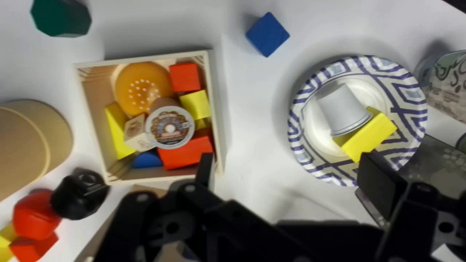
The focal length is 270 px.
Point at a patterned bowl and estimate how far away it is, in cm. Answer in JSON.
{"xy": [411, 91], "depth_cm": 28.6}
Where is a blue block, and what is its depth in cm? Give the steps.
Position in the image: (267, 34)
Endpoints: (254, 47), (279, 22)
Span in pixels = √((279 - 254)² + (47 - 22)²) = 35 px
Real span ≈ 3.1 cm
Distance = focal length · real span / span in pixels = 270 · 3.1 / 35 = 23.9 cm
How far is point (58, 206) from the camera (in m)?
0.310
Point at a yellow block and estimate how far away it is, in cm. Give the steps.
Position in the image: (371, 136)
Endpoints: (346, 154), (385, 115)
Span in pixels = √((385 - 346)² + (154 - 115)²) = 55 px
Real span ≈ 6.0 cm
Distance = focal length · real span / span in pixels = 270 · 6.0 / 55 = 29.5 cm
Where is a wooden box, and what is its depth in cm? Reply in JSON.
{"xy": [213, 108], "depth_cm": 26.8}
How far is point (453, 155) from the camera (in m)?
0.274
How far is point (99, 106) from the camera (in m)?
0.285
